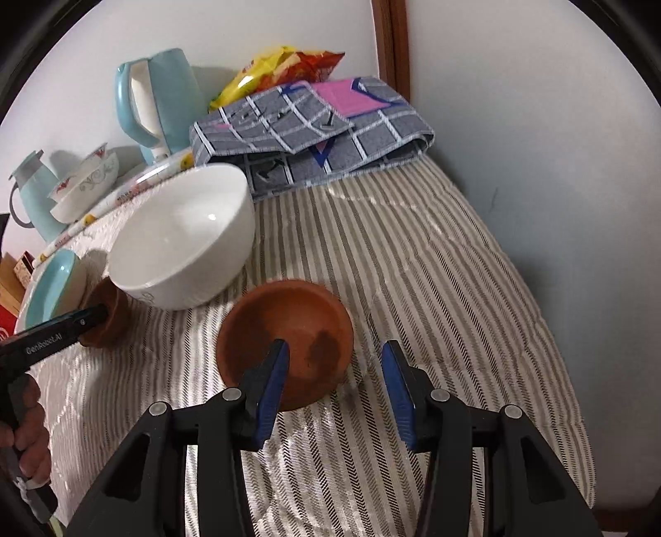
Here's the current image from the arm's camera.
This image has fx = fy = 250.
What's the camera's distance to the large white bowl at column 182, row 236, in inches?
About 7 inches
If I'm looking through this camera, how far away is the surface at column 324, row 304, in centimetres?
About 13 centimetres
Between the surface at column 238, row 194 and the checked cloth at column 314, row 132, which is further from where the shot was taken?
The checked cloth at column 314, row 132
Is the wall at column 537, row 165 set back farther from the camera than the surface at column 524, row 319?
Yes
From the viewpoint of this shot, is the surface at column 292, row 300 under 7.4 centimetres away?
No
